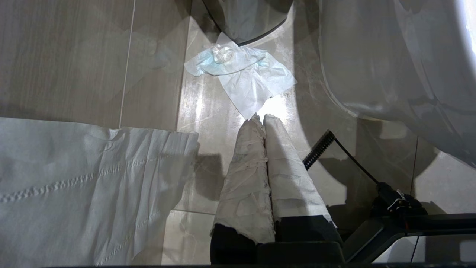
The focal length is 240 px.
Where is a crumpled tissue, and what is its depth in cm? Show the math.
Position in the image: (242, 76)
Opposite edges: (225, 91), (260, 49)
Apparent size = √((260 − 225)² + (91 − 49)²) = 55 px
Actual size ≈ 13.9 cm
Distance from the camera = focal length × actual size / apparent size = 240 × 13.9 / 55 = 60.7 cm
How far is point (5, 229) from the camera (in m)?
0.075
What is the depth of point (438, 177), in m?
0.607
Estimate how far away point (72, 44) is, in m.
0.247
